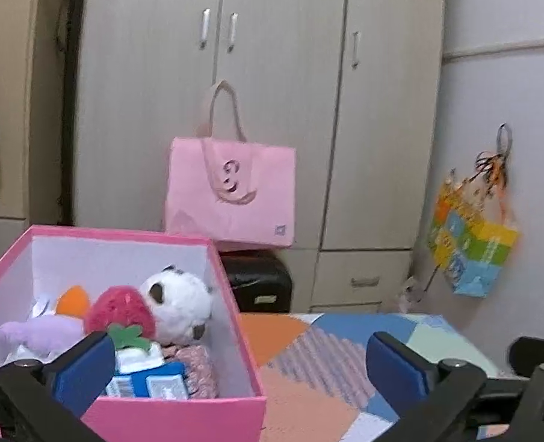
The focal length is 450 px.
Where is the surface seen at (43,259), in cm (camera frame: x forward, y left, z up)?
(44.8, 25.1, -4.1)

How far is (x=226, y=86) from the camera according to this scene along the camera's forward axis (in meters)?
1.121

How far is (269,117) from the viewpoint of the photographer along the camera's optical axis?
1.173 m

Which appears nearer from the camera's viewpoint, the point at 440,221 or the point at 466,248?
the point at 466,248

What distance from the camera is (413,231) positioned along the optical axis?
1.406 meters

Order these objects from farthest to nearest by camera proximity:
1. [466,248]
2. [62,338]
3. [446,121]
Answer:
[446,121] > [466,248] > [62,338]

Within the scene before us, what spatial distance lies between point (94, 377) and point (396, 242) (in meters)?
1.359

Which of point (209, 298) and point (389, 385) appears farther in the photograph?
point (209, 298)

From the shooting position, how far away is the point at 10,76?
104.5cm

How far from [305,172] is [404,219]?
14.93 inches

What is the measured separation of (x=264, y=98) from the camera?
1.156 meters

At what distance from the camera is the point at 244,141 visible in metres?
1.172

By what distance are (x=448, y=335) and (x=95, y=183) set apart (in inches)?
35.64

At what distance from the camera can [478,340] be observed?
1.076m

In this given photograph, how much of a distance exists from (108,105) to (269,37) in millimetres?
453

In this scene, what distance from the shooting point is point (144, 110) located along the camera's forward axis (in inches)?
42.51

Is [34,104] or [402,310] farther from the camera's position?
[402,310]

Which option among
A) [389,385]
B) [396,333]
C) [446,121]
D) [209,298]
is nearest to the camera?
[389,385]

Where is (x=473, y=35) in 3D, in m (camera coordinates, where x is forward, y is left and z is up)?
(1.159, -0.604, 0.550)

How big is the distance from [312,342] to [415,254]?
1.013 meters

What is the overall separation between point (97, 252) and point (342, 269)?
999 millimetres

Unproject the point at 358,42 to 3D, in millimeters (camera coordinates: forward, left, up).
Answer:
(1186, -249, 501)

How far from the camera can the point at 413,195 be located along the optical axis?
1368 mm
